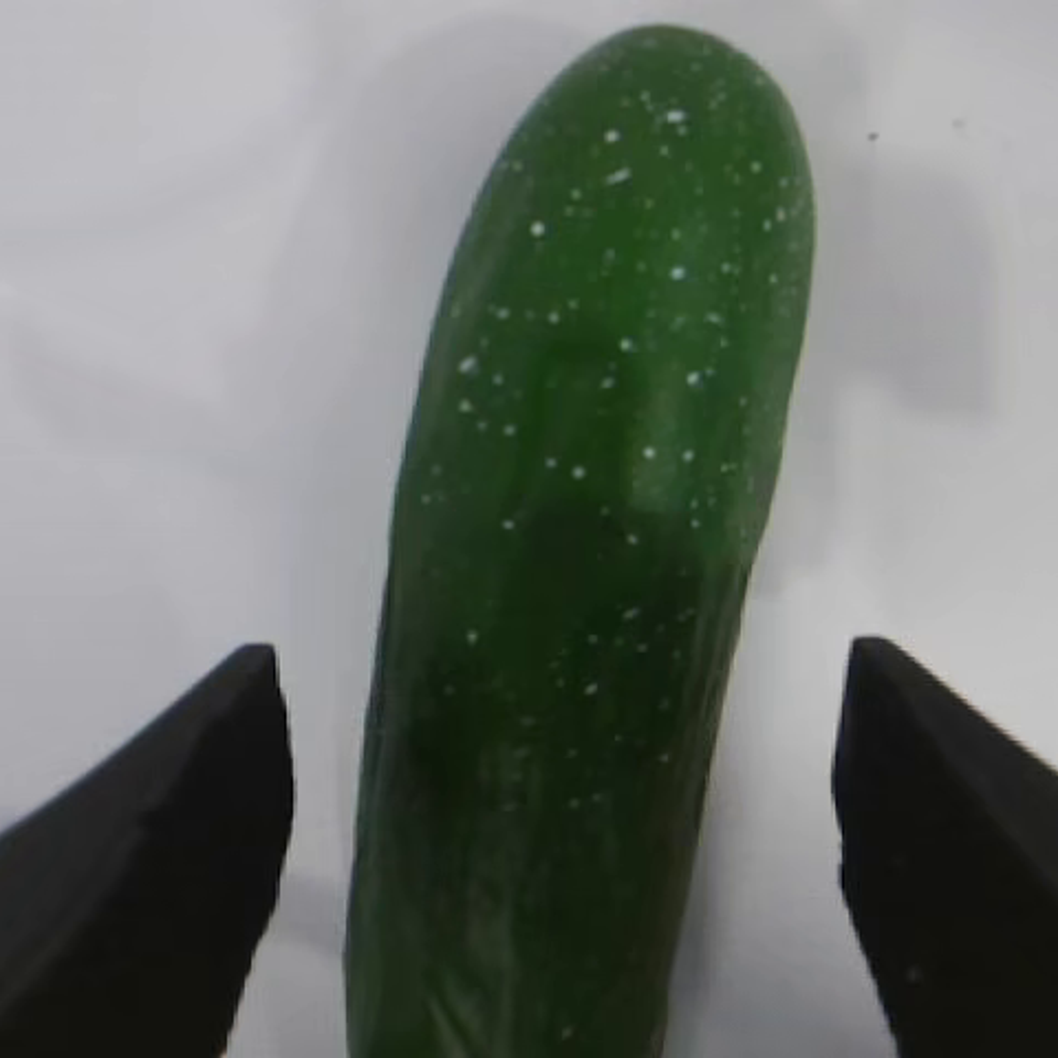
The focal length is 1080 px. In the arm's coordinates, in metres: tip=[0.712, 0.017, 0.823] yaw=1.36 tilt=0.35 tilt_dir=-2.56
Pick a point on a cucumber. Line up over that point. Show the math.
Cucumber: at (585, 554)
Spot straight below the gripper: (556, 716)
Error right in the image ≈ 0.003 m
Error up in the image ≈ 0.018 m
Image right, in the arm's axes = (cos(yaw), sin(yaw)) = (cos(1.36), sin(1.36)) = (0.209, 0.978)
Image up, in the arm's axes = (-sin(yaw), cos(yaw)) = (-0.978, 0.209)
Move = error right × image right + error up × image up = 0.003 × (0.209, 0.978) + 0.018 × (-0.978, 0.209) = (-0.017, 0.007) m
Target = tip + move = (0.712, 0.017) + (-0.017, 0.007) = (0.695, 0.024) m
Length of the move = √((-0.017)² + 0.007²) = 0.018 m
Lined up before moving (within 0.02 m)? 0.018 < 0.02, so yes
